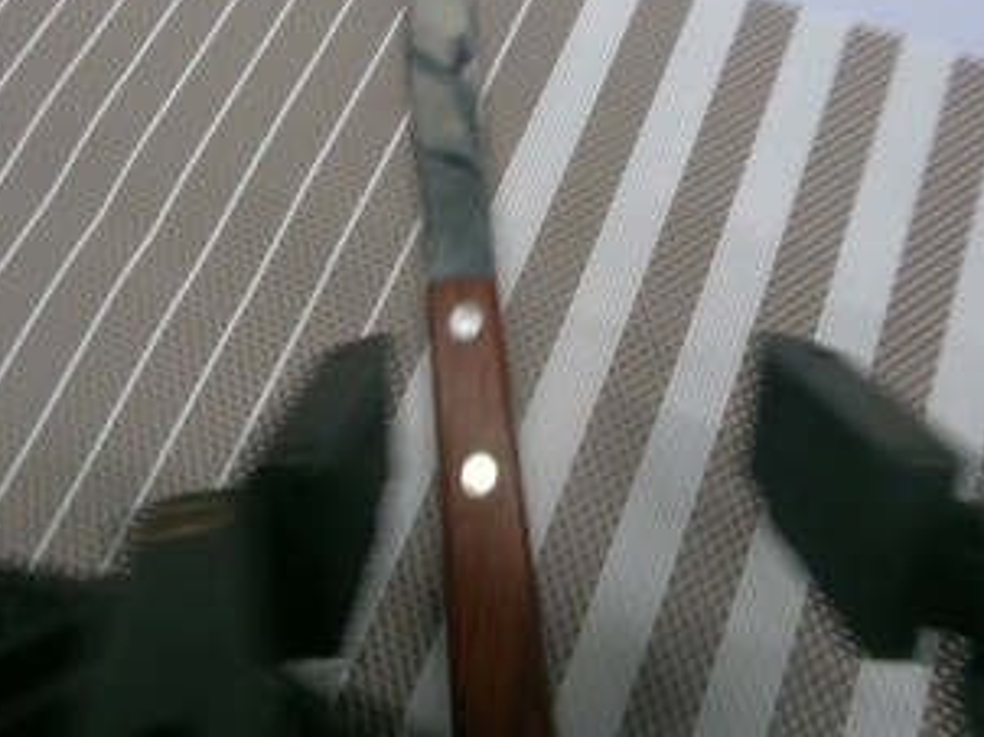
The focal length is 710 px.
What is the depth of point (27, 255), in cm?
14.6
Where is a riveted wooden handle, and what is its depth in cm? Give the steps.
Position in the image: (500, 702)
Edge pixels: (443, 511), (521, 504)
Size in pixels = sqrt((521 - 443)^2 + (511 - 504)^2) = 78 px
Physical size ≈ 1.3 cm
Depth = focal length * physical size / size in pixels = 710 * 1.3 / 78 = 11.8 cm
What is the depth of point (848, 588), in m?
0.07
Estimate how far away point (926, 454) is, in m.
0.07
